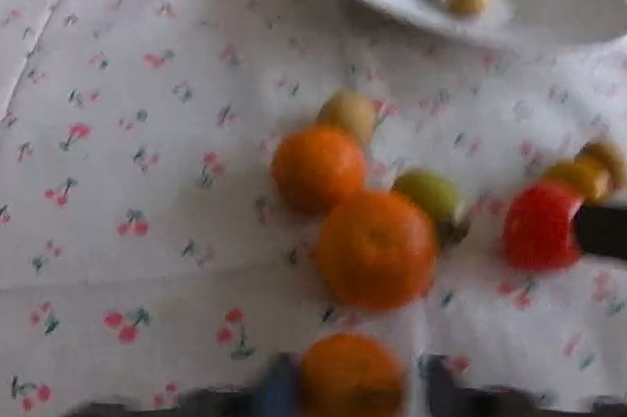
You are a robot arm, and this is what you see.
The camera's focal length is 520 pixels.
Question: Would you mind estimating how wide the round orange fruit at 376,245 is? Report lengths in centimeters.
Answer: around 4.2 centimeters

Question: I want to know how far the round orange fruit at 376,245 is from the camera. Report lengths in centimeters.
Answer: around 17.2 centimeters

